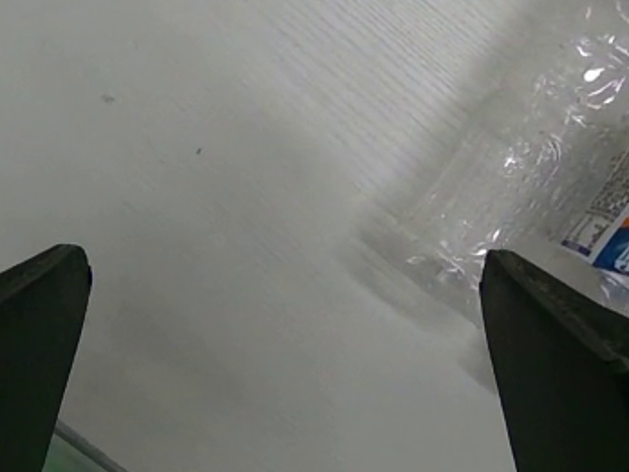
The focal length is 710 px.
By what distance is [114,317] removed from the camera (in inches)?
13.34

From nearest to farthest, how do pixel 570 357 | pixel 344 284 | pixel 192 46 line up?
pixel 570 357, pixel 192 46, pixel 344 284

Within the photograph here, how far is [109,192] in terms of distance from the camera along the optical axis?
0.330 meters

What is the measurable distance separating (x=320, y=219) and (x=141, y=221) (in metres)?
0.084

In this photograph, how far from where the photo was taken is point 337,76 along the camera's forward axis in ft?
1.082

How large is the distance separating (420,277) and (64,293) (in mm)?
231

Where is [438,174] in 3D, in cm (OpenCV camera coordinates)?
(5.9, -3.0, 33.9)

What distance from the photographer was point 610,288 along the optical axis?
29.5cm

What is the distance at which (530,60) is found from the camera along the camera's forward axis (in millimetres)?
334

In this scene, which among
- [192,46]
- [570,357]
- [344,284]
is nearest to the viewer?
[570,357]

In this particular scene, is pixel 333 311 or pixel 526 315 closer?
pixel 526 315

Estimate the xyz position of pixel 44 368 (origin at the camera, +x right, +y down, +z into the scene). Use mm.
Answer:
(-48, 24, 128)

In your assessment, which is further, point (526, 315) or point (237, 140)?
point (237, 140)

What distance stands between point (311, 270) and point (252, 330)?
40 mm

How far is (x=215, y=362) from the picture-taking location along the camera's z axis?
1.132ft

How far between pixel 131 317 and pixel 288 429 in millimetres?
93

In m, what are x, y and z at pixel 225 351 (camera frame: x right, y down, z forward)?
(-0.043, 0.055, 0.345)

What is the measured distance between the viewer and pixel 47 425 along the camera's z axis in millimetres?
132

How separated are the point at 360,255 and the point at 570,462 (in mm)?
242

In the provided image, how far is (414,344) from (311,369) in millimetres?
52

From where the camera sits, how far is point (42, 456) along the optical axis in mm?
130

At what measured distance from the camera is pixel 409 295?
0.347 m

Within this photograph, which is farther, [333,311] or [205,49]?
[333,311]
